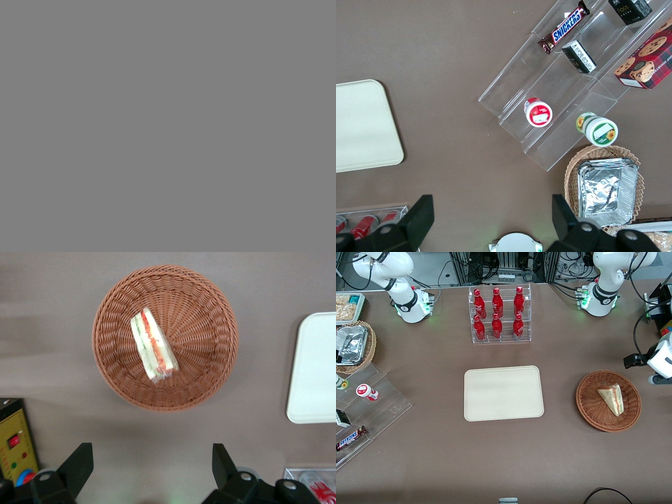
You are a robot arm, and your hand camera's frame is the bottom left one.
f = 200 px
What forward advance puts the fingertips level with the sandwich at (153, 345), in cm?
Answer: approximately 21.9 cm
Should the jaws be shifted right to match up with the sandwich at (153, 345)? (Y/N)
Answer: N
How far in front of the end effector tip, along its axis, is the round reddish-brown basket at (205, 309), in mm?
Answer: approximately 290 mm
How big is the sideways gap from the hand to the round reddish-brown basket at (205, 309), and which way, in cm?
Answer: 8.8 cm to the right
